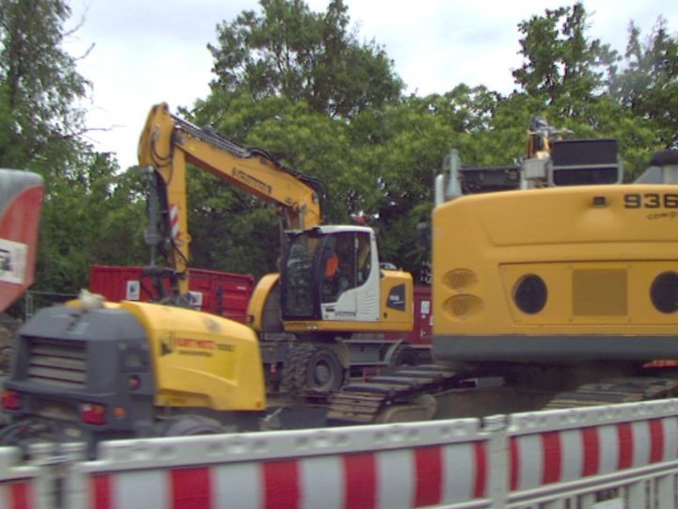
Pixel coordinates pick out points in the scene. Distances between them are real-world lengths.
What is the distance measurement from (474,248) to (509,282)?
1.53 ft

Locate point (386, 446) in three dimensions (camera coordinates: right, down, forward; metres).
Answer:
(0.46, 1.86, 9.39)

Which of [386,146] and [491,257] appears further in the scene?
[386,146]

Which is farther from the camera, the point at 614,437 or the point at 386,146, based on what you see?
the point at 386,146

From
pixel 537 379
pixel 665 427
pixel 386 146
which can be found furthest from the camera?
pixel 386 146

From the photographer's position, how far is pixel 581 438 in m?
4.94

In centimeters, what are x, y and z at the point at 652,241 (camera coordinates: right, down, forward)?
(274, -10, 866)

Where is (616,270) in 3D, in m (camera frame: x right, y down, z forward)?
(2.43, 0.15, 8.64)

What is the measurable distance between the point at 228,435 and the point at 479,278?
2.85m

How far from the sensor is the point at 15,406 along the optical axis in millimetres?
7555

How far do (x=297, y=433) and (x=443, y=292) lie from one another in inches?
88.6

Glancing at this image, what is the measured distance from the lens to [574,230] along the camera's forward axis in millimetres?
8719

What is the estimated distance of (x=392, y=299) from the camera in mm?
18089

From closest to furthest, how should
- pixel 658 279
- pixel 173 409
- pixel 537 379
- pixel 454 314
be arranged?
pixel 173 409 < pixel 658 279 < pixel 454 314 < pixel 537 379

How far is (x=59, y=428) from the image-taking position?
292 inches

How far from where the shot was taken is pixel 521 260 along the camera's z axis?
887 centimetres

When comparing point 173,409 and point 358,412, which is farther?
point 358,412

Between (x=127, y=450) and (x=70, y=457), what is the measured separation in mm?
472

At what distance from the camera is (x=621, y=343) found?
8.56m

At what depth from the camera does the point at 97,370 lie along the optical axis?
23.1 ft

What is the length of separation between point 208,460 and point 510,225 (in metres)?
3.48

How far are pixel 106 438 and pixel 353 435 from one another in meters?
3.13

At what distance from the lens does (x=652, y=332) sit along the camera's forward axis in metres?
8.56
